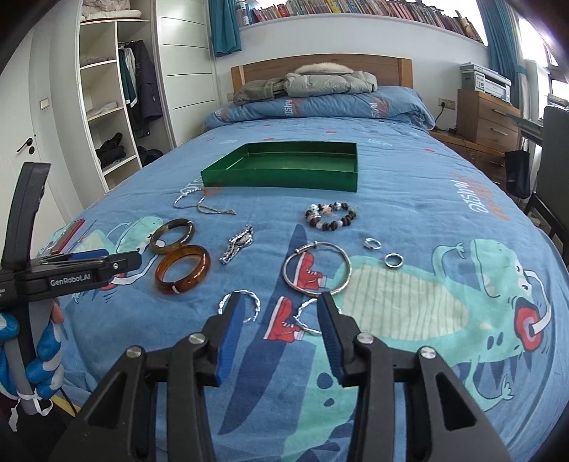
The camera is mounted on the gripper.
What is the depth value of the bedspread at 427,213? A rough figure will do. 0.3 meters
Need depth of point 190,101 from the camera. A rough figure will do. 1.5 meters
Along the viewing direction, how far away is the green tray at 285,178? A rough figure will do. 0.4 meters
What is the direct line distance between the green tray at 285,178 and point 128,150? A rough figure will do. 1.4 meters
